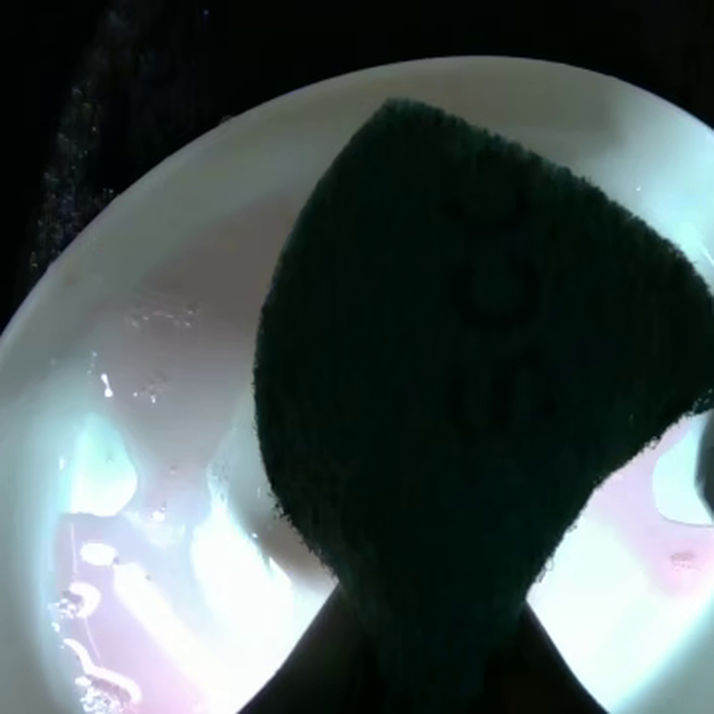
Does the green sponge lie closer than 3 in to the tips of the claw? True or false?
Answer:
True
